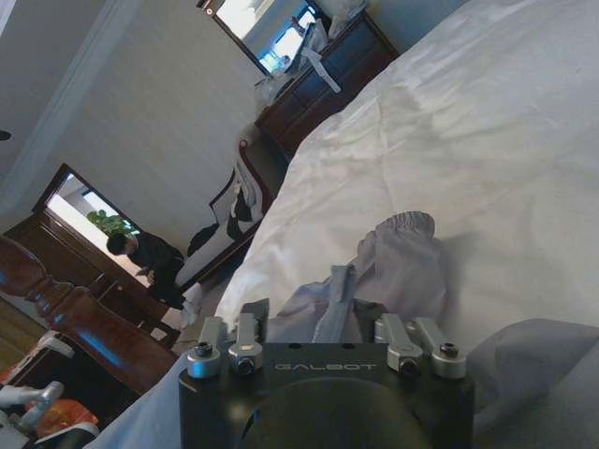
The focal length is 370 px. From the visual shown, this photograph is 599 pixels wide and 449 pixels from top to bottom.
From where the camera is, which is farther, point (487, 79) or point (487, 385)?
point (487, 79)

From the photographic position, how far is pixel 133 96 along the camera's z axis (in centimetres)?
361.4

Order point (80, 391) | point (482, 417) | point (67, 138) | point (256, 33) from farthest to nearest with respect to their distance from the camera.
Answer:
point (67, 138)
point (256, 33)
point (80, 391)
point (482, 417)

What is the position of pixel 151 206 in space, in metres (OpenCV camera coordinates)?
(-1.656, -0.244, 4.206)

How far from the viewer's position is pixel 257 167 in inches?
118.79

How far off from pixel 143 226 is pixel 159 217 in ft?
0.878

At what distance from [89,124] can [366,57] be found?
116.23 inches

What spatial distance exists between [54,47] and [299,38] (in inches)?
81.63

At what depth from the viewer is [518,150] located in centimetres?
35.4

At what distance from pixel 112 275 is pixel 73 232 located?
2.439ft

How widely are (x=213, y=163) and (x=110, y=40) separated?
1453mm

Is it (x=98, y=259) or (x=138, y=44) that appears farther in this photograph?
(x=98, y=259)

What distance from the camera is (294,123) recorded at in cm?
299.8

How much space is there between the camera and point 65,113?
3.822 metres

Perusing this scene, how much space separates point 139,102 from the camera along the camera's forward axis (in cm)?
363.0

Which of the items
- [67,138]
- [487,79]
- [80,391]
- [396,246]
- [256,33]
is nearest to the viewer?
[396,246]

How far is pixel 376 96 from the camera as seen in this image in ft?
3.575

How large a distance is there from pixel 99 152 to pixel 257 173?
6.954 ft

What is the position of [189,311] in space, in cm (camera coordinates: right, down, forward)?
(-102.3, 82.3, 354.5)

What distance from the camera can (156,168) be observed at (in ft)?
13.007

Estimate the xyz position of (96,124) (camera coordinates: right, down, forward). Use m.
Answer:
(-2.090, -1.084, 3.830)

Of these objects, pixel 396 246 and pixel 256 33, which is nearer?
pixel 396 246

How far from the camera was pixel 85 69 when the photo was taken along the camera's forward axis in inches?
140.11
